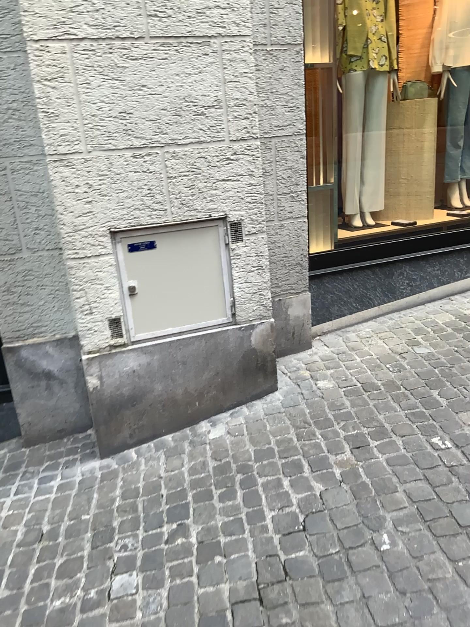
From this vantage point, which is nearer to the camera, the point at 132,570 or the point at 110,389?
the point at 132,570

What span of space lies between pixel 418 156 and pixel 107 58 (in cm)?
255

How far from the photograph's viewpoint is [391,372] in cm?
279

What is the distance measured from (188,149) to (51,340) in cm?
118

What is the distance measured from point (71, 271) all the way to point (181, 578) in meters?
1.32

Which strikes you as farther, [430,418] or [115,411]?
[115,411]

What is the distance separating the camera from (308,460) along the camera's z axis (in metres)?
2.23

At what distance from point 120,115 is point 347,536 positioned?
74.3 inches

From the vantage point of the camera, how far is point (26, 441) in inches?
111

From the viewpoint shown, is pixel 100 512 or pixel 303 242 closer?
pixel 100 512

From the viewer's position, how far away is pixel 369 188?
381 cm

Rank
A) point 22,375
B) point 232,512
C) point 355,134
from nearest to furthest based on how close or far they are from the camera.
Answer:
point 232,512 → point 22,375 → point 355,134

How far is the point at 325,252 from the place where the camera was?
3264 mm

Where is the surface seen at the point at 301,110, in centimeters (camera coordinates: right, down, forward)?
(36, -106, 282)

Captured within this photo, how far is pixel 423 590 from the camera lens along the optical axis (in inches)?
62.6

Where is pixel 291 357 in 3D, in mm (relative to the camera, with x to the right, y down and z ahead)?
(338, 300, 3080)

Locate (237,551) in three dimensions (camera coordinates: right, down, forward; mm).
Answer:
(12, 864, 1847)

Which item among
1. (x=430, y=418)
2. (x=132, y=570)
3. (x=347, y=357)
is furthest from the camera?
(x=347, y=357)

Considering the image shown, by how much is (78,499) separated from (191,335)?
89cm

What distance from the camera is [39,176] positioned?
7.97 feet

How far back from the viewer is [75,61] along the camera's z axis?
2137 millimetres

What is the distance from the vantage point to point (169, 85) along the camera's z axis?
2.27m

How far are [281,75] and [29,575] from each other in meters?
2.52
